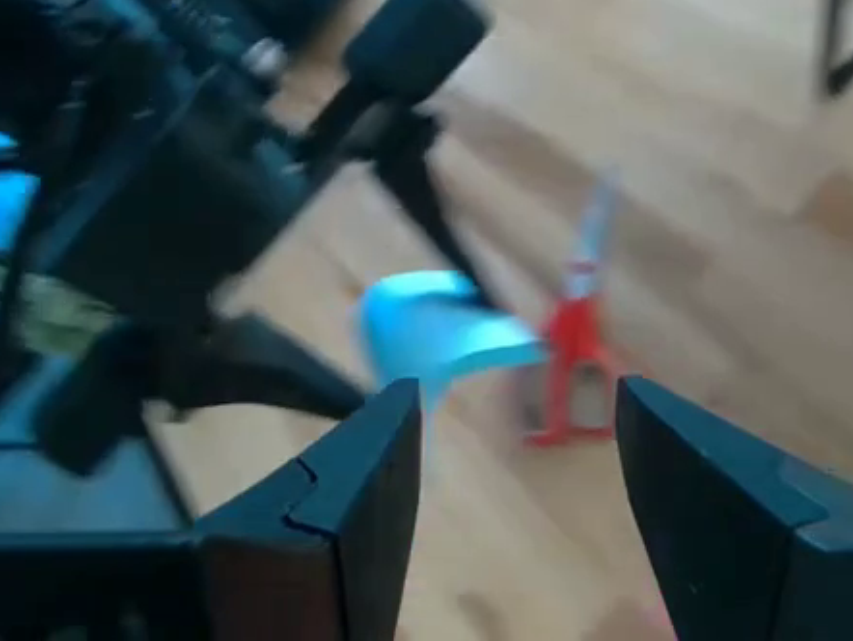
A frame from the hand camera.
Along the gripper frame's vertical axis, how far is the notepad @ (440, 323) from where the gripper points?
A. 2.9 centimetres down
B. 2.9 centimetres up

A. 2.9 centimetres down

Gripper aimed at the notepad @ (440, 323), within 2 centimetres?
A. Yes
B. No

B. No

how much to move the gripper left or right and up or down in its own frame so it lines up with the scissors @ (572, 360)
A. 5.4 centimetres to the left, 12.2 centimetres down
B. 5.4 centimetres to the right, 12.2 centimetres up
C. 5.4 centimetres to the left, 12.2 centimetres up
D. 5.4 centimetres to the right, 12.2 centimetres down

D. 5.4 centimetres to the right, 12.2 centimetres down

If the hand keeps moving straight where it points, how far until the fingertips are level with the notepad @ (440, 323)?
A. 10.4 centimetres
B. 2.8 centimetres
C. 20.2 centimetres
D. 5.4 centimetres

A. 10.4 centimetres

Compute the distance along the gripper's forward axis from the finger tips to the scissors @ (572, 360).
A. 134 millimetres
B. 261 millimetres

B. 261 millimetres

